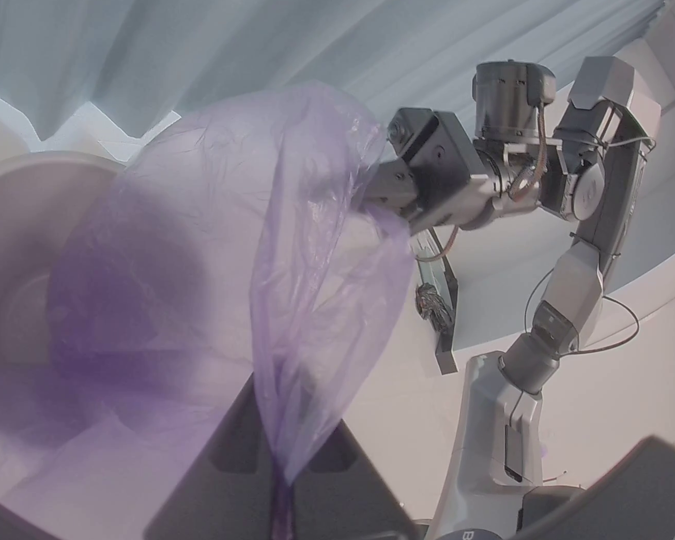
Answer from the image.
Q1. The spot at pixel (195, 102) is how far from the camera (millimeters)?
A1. Around 458 millimetres.

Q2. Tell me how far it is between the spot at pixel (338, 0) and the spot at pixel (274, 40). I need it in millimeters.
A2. Around 139 millimetres.

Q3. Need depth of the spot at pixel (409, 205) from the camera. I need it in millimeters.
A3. Around 176 millimetres.

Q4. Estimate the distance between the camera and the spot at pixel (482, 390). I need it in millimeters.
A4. Around 355 millimetres.

